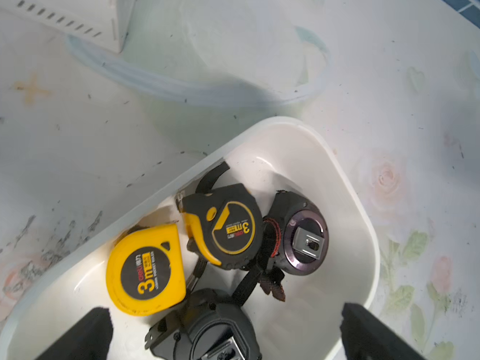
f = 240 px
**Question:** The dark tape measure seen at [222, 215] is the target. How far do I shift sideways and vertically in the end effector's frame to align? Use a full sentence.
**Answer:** To line the gripper up with the dark tape measure seen at [222, 215] in its own frame, it should move 0.2 cm left and 2.8 cm down.

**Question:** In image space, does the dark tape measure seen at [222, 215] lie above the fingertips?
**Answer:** Yes.

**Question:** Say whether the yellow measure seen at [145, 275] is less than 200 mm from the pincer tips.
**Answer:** yes

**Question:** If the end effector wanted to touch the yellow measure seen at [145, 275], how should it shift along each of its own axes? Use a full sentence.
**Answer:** The TCP reaches the yellow measure seen at [145, 275] after a tool-frame translation of 5.8 cm left, 5.5 cm down and 6.3 cm forward.

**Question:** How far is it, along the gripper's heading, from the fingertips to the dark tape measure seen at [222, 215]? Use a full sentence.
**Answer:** The forward distance from the fingertips along the gripper's pointing direction to the dark tape measure seen at [222, 215] is 9.5 cm.

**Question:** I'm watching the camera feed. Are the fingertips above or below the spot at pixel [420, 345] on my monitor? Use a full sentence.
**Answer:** The fingertips appear above the spot at pixel [420, 345] in the image.

